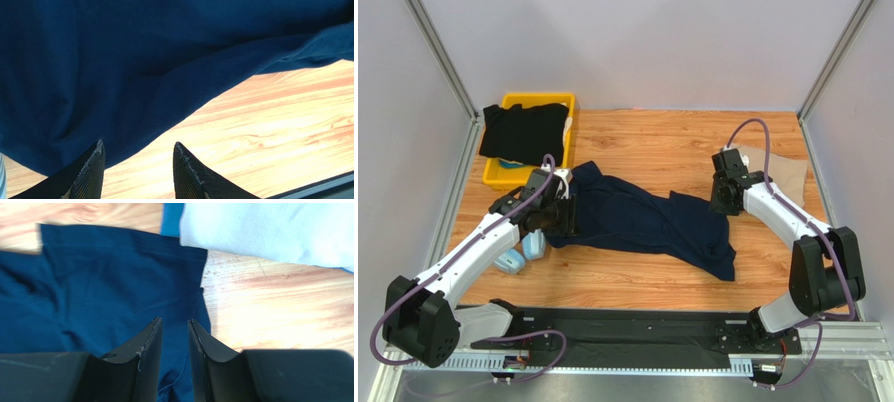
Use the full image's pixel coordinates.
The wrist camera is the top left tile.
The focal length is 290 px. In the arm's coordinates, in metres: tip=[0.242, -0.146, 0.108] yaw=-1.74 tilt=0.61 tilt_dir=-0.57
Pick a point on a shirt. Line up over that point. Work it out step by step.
Shirt: pixel (119, 34)
Going straight down, the gripper lands at: (109, 99)
Gap right in the picture ≈ 0.010 m
Gap up in the picture ≈ 0.049 m
Picture right, in the arm's axes = (cos(yaw), sin(yaw)) = (cos(-1.74), sin(-1.74)) = (-0.168, -0.986)
Picture up, in the arm's axes = (-sin(yaw), cos(yaw)) = (0.986, -0.168)
Move = gap right × picture right + gap up × picture up = 0.010 × (-0.168, -0.986) + 0.049 × (0.986, -0.168) = (0.047, -0.018) m
New position = tip + move = (0.242, -0.146) + (0.047, -0.018) = (0.289, -0.164) m
Distance to move = √(0.047² + (-0.018)²) = 0.050 m
Lined up to begin with (within 0.02 m)? 0.050 ≥ 0.02, so no
